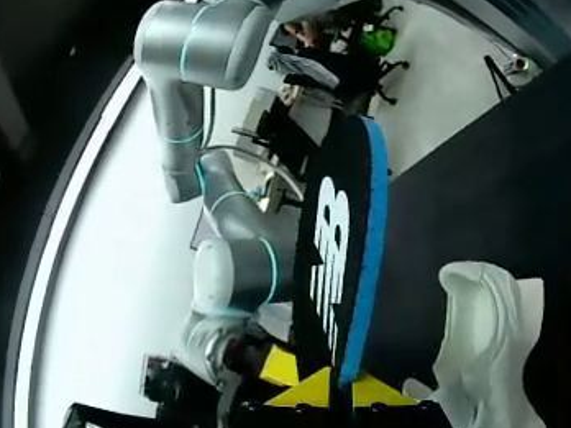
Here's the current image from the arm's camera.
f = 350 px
Let me know the depth of pixel (86, 153). Use cm. Round it. Number only.
Answer: 284
Please tell me the depth of pixel (196, 63) as seen from the camera. Use cm. Round it. Number only.
Answer: 43
Depth reading at pixel (520, 176) (cm)? Round it. Number only.
Answer: 39
What is the depth value of pixel (59, 141) (cm)? Round it. Number only.
Answer: 277
How far into the scene is pixel (240, 281), counting from the camera (cm)? Round it. Number only.
Answer: 46
Of pixel (59, 189) and pixel (373, 423), which lies nearer to the camera?
Answer: pixel (373, 423)
Distance from pixel (59, 141) to pixel (373, 423) (cm)? Round it. Number only.
Answer: 357
What is the direct line distance between pixel (196, 63) and pixel (520, 176) (cm)? Round it. Number only.
Answer: 47
